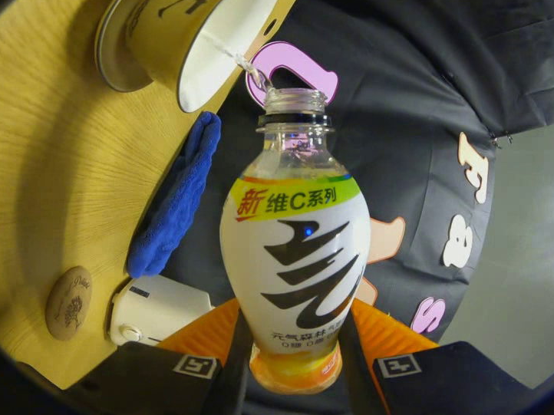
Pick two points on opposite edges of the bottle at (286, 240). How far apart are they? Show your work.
Physical span ≈ 5.5 cm
Edges: (220, 240), (369, 240)
Span in pixels = 369 − 220 = 149 px
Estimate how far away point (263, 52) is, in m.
0.58
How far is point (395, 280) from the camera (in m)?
0.74
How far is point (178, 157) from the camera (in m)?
0.43
